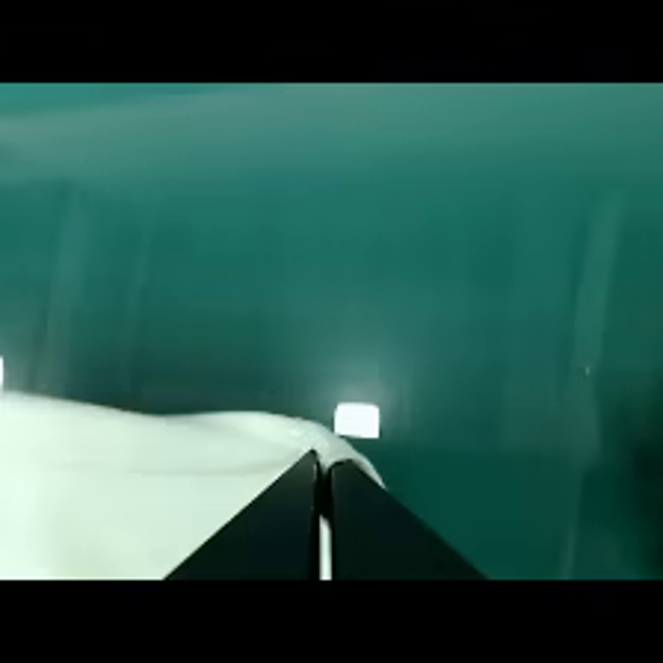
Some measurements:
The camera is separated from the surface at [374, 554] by 0.112 m.
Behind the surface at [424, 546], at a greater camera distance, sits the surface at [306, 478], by 0.033 m.
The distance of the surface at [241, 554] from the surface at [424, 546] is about 0.031 m.
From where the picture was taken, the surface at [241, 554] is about 0.111 m away.
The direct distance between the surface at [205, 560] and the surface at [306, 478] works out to 0.044 m.
